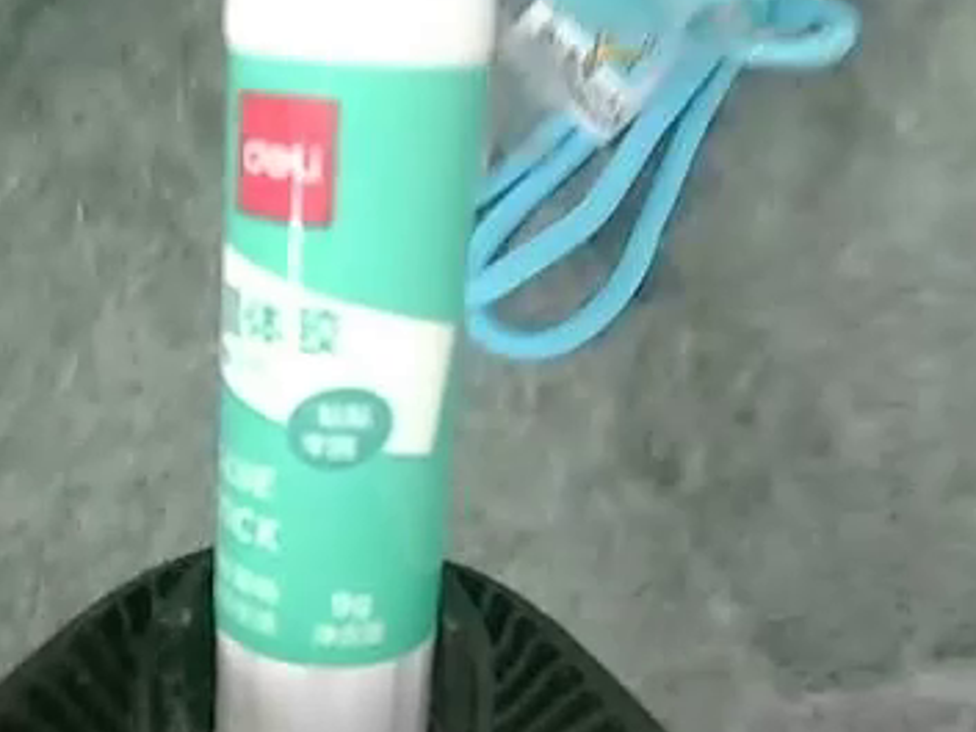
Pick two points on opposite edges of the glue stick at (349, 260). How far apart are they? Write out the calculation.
True span ≈ 2.1 cm
Edges: (221, 254), (462, 266)
Apparent span = √((462 − 221)² + (266 − 254)²) = 241 px
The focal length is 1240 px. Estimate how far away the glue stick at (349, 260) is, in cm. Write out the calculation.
Depth = focal length × true span / apparent span = 1240 × 2.1 / 241 = 10.8 cm
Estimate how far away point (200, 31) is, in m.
0.232
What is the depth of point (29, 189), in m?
0.234
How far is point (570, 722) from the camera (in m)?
0.108
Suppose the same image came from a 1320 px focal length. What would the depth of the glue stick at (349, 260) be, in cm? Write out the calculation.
Depth = focal length × true span / apparent span = 1320 × 2.1 / 241 = 11.5 cm
